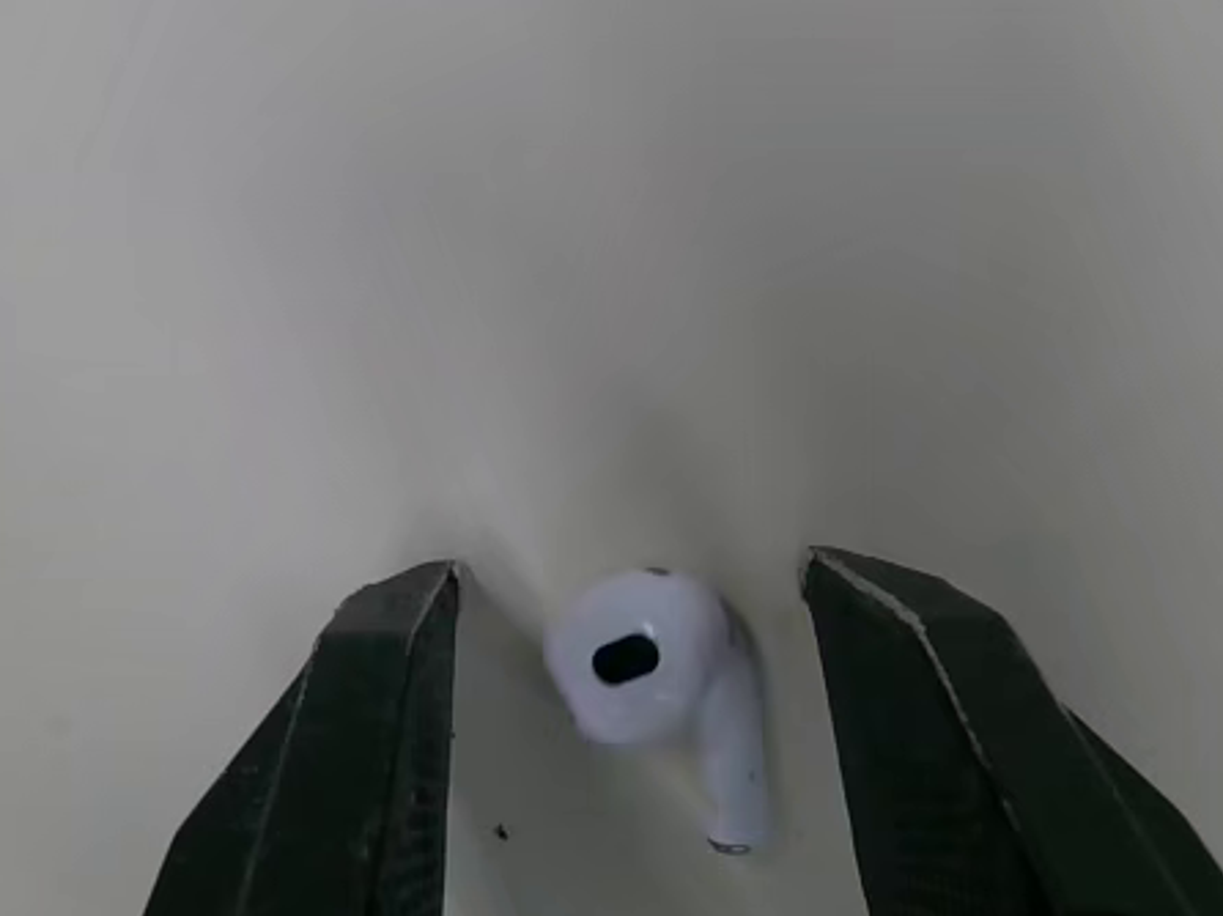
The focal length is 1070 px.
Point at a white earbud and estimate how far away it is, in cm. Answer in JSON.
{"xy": [648, 656], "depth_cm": 9.7}
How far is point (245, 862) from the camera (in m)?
0.06
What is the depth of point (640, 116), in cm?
9.4
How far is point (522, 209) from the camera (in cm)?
9.6
